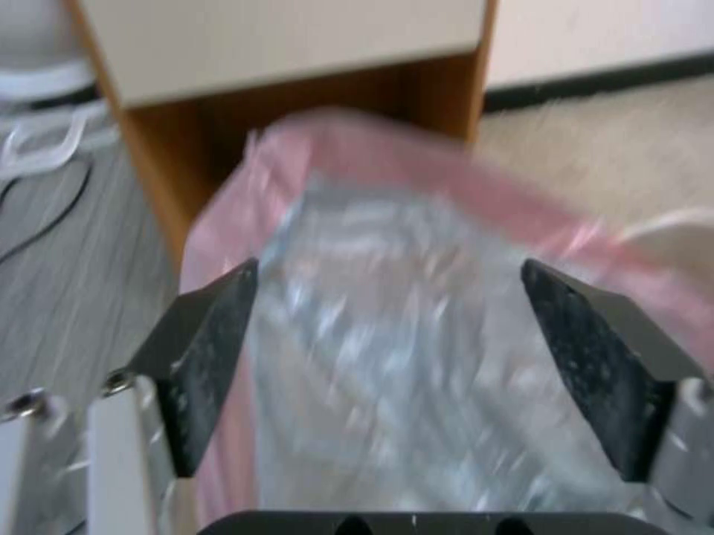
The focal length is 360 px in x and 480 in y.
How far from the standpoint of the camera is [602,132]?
0.828 meters

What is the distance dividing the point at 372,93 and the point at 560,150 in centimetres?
43.3

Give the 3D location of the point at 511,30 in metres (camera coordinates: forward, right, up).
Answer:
(0.770, 0.328, 0.378)

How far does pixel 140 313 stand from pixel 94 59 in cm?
32.5

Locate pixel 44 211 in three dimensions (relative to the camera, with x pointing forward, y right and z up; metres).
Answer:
(0.700, -0.611, 0.081)

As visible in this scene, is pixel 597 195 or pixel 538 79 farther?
pixel 538 79

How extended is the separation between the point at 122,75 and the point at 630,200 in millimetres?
837

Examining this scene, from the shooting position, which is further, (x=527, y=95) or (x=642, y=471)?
(x=527, y=95)

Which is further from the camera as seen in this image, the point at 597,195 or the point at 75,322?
the point at 597,195

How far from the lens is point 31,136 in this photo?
0.827 m

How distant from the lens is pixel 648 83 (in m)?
0.929

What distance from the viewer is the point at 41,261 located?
62.8 centimetres

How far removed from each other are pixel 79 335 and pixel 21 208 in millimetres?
336

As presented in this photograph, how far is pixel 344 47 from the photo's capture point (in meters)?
0.362

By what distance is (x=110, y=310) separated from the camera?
565 mm

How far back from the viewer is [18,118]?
2.842 ft

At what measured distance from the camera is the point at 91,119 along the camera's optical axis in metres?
0.860

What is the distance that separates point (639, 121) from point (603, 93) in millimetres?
109

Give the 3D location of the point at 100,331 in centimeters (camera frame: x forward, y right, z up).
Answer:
(54.5, -38.9, -7.4)

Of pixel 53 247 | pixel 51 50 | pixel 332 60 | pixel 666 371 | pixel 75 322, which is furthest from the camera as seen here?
pixel 51 50

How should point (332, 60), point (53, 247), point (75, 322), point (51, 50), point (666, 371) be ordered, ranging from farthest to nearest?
point (51, 50)
point (53, 247)
point (75, 322)
point (332, 60)
point (666, 371)

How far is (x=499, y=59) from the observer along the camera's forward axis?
0.802m

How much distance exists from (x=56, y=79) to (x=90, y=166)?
227 mm
